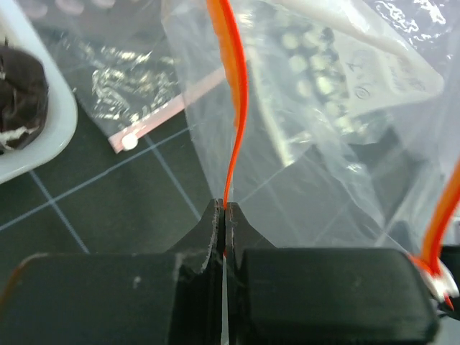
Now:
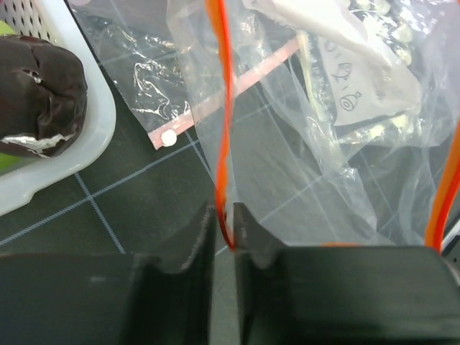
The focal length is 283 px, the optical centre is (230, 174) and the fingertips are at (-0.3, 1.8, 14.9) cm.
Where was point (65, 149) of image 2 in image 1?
[28, 143]
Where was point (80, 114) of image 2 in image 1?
[43, 110]
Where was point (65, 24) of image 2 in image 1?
[23, 32]
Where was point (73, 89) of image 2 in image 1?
[36, 86]
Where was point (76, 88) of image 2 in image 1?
[38, 86]
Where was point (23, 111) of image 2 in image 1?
out of view
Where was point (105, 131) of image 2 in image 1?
[66, 128]
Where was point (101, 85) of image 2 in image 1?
[62, 86]
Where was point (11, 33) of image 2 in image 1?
out of view
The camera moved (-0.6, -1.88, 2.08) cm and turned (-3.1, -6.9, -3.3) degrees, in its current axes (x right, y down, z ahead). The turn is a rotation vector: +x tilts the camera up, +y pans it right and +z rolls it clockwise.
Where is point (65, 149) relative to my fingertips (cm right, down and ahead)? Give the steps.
In image 1: (28, 143)
Lens distortion: small
With the camera's turn undone = (28, 143) rotated by (3.1, 6.9, 3.3) degrees = (77, 120)
Disparity in y = 120 - 149 = -29 px
Pixels from centre = 120 - 174 = -54 px
Depth = (focal length · move down - pixels from centre · move ahead) / disparity = (283 · (-1.88) - (-54) · 2.08) / (-29) = (-532.04 - (-112.32)) / (-29) = -419.72 / (-29) = 14.5 cm
Right of the camera = (x - centre x) · depth / focal length = (65 - 230) · 14.5 / 283 = -8.5 cm
Down from the camera = (y - centre y) · depth / focal length = (149 - 174) · 14.5 / 283 = -1.3 cm
From the fingertips = (right, down, depth) - fingertips = (-8.5, -1.3, 14.5) - (-0.3, 1.8, 14.9) = (-8.2, -3.1, -0.4) cm
Between the fingers? no
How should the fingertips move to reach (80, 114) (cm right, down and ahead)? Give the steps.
In image 1: (43, 110)
Lens distortion: small
With the camera's turn undone = (43, 110) rotated by (3.1, 6.9, 3.3) degrees = (90, 89)
Disparity in y = 89 - 114 = -25 px
Pixels from centre = 89 - 174 = -85 px
Depth = (focal length · move down - pixels from centre · move ahead) / disparity = (283 · (-1.88) - (-85) · 2.08) / (-25) = (-532.04 - (-176.8)) / (-25) = -355.24 / (-25) = 14.2 cm
Right of the camera = (x - centre x) · depth / focal length = (80 - 230) · 14.2 / 283 = -7.5 cm
Down from the camera = (y - centre y) · depth / focal length = (114 - 174) · 14.2 / 283 = -3.0 cm
From the fingertips = (right, down, depth) - fingertips = (-7.5, -3.0, 14.2) - (-0.3, 1.8, 14.9) = (-7.2, -4.8, -0.7) cm
Between the fingers? no
